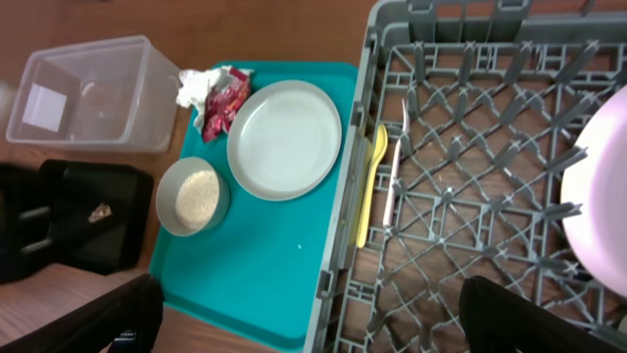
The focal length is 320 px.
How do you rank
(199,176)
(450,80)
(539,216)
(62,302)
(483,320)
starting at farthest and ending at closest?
(62,302) > (199,176) > (450,80) > (539,216) > (483,320)

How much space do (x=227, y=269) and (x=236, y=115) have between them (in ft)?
0.79

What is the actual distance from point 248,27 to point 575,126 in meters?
0.51

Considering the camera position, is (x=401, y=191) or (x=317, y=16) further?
(x=317, y=16)

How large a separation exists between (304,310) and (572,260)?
31.4cm

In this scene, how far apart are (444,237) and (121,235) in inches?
21.17

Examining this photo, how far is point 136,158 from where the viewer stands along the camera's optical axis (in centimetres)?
59.9

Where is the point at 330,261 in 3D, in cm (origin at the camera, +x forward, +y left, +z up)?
(33.4, -2.1, -9.1)

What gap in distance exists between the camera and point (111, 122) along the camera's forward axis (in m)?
0.64

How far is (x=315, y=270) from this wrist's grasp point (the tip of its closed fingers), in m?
0.35

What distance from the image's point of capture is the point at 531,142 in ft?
1.19

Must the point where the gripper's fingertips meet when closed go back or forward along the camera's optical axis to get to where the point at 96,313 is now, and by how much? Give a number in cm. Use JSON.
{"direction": "back", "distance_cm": 2.7}

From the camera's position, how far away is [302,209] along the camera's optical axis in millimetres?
461

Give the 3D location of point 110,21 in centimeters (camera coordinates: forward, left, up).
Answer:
(72.4, 46.2, 35.4)

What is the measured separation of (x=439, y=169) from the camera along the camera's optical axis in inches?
15.90

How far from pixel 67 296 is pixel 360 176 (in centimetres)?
60.1

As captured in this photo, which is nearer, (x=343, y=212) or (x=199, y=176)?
(x=343, y=212)

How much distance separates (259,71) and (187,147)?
0.589 feet

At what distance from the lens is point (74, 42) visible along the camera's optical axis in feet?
2.47

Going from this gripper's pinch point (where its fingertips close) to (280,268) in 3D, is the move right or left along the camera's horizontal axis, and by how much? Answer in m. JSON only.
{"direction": "left", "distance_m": 0.043}

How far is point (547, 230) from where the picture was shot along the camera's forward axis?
34.3cm

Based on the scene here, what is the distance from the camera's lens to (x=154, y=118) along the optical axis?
532 mm

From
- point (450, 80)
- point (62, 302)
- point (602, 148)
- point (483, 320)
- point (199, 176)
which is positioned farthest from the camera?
point (62, 302)

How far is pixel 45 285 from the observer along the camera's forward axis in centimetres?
61.6

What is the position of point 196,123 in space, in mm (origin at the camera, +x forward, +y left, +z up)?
(512, 185, 84)

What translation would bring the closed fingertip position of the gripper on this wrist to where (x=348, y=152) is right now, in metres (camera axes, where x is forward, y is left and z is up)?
(0.255, -0.041, 0.060)
